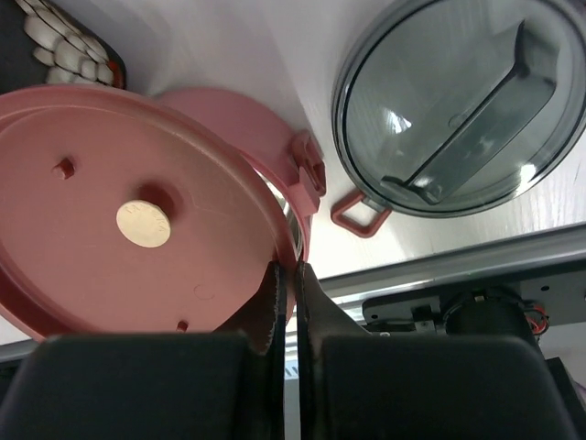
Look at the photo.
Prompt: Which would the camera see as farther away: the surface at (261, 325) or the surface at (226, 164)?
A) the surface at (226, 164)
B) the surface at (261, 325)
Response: A) the surface at (226, 164)

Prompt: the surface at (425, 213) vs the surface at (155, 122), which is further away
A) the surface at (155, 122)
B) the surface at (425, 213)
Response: B) the surface at (425, 213)

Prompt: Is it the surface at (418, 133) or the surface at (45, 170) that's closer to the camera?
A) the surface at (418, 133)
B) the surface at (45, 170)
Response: B) the surface at (45, 170)

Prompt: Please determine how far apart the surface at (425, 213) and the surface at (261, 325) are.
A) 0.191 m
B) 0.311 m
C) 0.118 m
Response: A) 0.191 m

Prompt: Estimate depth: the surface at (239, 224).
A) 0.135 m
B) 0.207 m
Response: A) 0.135 m

